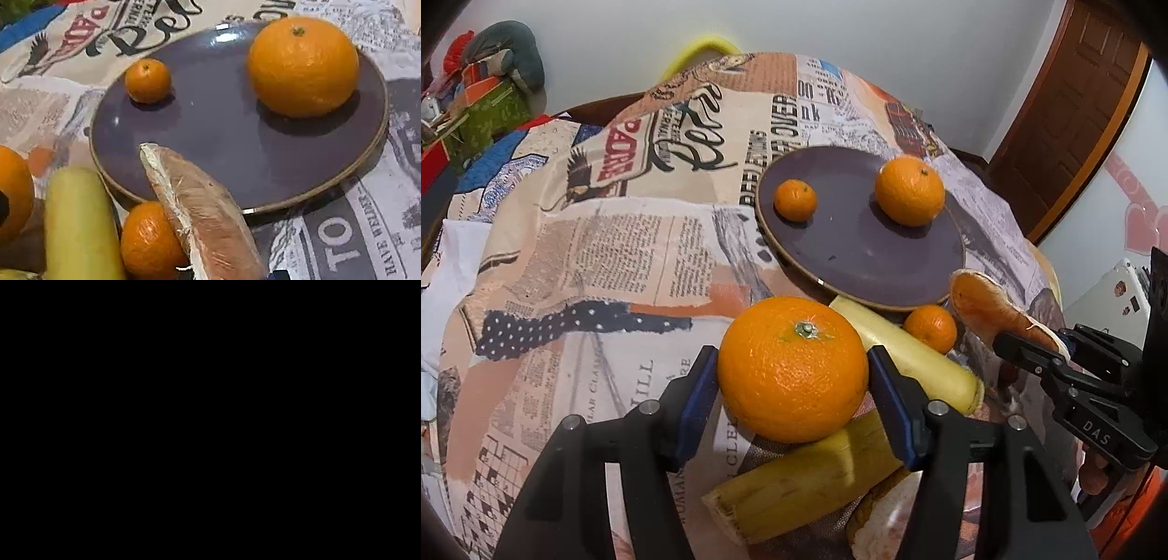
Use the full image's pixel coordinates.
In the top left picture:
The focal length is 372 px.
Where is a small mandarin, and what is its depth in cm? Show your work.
Position in the image: (150, 81)
Endpoints: (124, 87), (171, 77)
Size in pixels = √((171 - 124)² + (87 - 77)²) = 48 px
Actual size ≈ 3.4 cm
Distance = focal length × actual size / size in pixels = 372 × 3.4 / 48 = 26.3 cm
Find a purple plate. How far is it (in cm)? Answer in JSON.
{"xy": [217, 137], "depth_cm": 22.9}
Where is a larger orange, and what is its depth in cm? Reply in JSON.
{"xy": [303, 67], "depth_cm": 19.0}
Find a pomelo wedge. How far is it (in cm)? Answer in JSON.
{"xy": [223, 267], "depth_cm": 10.8}
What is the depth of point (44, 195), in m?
0.215
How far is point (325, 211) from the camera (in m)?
0.174
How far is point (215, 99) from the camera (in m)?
0.253
